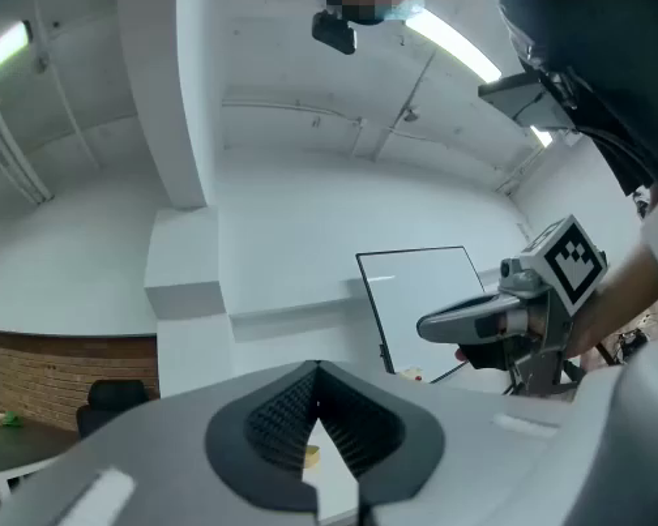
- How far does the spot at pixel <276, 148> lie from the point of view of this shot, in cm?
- 165.7 centimeters
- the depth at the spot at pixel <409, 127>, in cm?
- 164.1 centimeters
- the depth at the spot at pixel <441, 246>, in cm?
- 172.0 centimeters
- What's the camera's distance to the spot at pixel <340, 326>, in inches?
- 52.9 inches
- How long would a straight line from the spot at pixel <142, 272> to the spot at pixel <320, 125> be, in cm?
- 180.9 centimeters
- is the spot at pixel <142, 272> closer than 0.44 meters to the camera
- no
